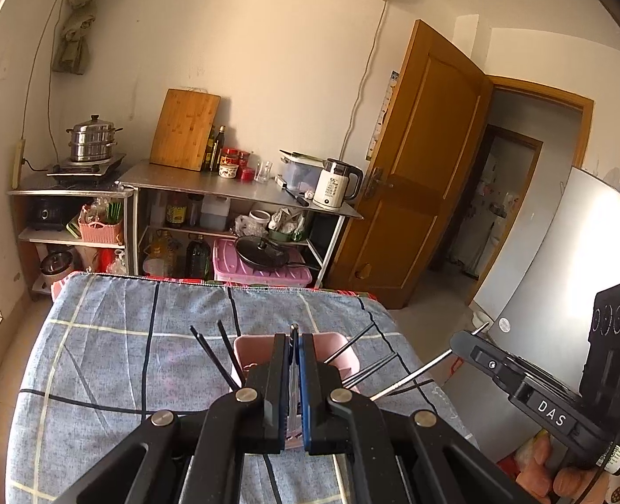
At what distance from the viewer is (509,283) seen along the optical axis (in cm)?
220.4

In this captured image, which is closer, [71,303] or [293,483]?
[293,483]

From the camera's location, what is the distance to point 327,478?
273mm

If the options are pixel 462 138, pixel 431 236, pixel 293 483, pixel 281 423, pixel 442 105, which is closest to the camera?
pixel 281 423

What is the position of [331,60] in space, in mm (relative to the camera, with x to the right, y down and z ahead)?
(148, -1170, 1352)

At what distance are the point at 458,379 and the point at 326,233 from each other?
1.058 meters

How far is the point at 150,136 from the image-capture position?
124.2 centimetres

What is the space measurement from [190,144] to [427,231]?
1.607 metres

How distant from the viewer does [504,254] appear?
230.1 cm

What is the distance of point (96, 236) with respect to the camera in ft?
3.156

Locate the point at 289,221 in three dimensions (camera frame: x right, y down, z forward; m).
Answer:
(-0.128, -0.188, 1.659)

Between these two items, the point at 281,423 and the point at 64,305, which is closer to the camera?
the point at 281,423

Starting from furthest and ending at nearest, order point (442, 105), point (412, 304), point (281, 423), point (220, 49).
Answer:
1. point (412, 304)
2. point (442, 105)
3. point (220, 49)
4. point (281, 423)

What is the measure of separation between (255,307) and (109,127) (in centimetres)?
117.0

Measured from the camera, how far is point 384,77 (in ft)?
4.892

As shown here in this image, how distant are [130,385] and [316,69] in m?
1.702

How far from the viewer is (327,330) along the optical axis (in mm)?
569

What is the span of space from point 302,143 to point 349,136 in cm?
32.4

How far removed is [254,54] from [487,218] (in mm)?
3545

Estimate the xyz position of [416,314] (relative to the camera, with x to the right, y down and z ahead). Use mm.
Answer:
(913, 520, 2155)

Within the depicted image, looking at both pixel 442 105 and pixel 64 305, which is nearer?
pixel 64 305

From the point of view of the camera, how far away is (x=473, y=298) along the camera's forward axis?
2612 mm

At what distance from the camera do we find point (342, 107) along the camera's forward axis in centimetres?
153.3
